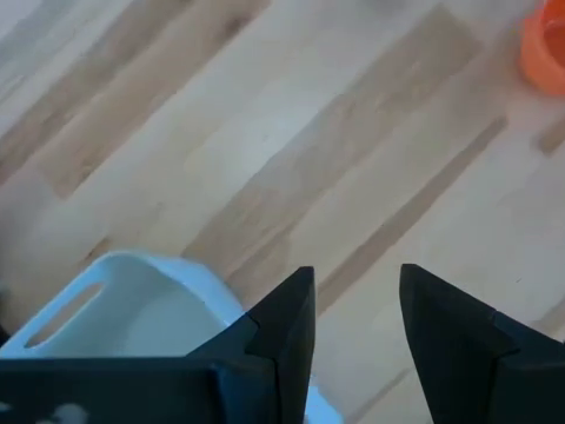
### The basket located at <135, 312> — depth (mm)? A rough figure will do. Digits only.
308

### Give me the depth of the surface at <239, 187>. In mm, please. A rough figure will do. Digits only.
313

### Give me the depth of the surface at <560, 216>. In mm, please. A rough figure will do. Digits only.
274

